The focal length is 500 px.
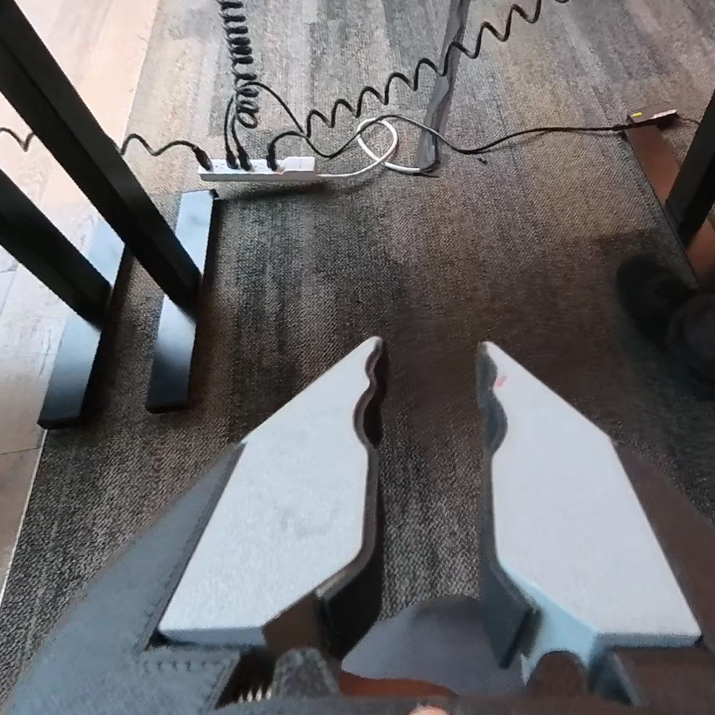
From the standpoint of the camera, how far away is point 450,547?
74.0 cm

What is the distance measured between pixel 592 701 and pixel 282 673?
0.035 metres

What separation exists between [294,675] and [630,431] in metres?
0.862

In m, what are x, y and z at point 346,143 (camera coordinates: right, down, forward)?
(-0.011, -0.528, 1.305)

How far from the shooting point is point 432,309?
985 mm

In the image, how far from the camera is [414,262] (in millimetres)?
1058

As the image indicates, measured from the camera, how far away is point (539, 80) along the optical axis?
4.335 feet

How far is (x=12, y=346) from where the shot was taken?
112.8 centimetres

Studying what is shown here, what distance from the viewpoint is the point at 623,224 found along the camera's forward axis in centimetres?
101.1

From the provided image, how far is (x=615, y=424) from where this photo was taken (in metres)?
0.786

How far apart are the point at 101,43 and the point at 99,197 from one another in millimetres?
1169

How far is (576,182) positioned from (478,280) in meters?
0.360

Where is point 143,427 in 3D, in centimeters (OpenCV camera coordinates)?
(-37.1, 13.0, 96.3)

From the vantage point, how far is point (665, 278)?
83.6cm

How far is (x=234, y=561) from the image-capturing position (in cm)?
7.4

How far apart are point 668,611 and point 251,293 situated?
1072 mm

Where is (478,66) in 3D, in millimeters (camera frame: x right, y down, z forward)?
(346, -791, 1393)
